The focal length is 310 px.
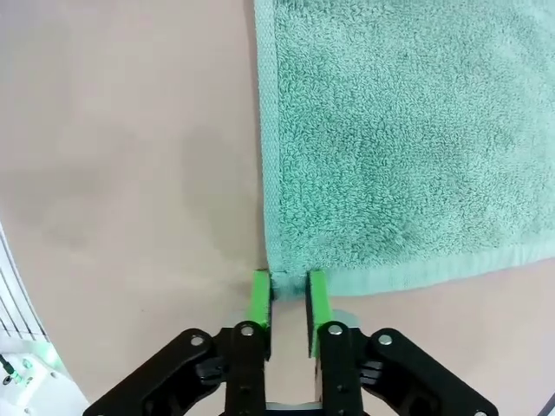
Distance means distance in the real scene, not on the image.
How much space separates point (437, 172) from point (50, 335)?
0.836 feet

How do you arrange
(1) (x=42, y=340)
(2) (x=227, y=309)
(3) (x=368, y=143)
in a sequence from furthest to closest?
(1) (x=42, y=340), (2) (x=227, y=309), (3) (x=368, y=143)

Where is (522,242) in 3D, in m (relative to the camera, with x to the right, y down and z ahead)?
(0.162, 0.018, 0.163)

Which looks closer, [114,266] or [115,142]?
[115,142]

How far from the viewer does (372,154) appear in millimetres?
134

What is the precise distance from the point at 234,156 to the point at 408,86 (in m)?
0.084

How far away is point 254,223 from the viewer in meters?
0.143

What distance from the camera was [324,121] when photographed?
5.09 inches

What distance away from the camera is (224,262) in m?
0.149

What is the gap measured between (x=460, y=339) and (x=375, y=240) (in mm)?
120

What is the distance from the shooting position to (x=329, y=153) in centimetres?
13.4

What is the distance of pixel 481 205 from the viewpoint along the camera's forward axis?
0.492ft

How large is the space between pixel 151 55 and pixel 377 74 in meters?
0.097

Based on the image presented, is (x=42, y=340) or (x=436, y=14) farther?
(x=42, y=340)

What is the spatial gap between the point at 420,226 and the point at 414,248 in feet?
0.041

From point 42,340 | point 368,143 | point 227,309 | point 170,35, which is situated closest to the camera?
point 170,35

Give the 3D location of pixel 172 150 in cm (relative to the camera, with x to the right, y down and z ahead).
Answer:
(-4.6, -2.8, 12.8)

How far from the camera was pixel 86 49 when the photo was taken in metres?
0.107

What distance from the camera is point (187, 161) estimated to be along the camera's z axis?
13.0 centimetres

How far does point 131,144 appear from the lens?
12.5 cm

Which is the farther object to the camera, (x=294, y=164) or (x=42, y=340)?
(x=42, y=340)

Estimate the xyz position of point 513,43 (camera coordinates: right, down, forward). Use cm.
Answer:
(12.9, -9.3, 11.8)

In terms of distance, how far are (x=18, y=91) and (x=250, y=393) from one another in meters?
0.166
